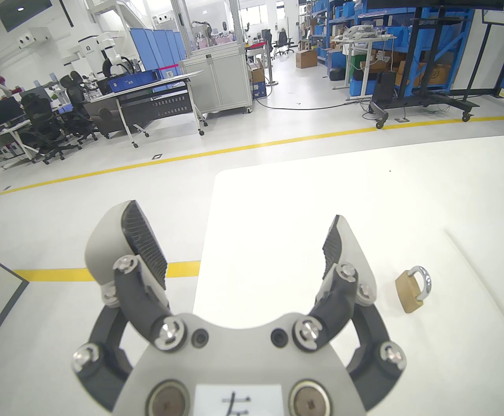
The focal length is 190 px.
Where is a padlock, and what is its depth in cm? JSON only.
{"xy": [412, 298], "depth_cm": 21.7}
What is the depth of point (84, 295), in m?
1.16
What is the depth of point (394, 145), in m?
1.64
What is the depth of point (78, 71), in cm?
313.6
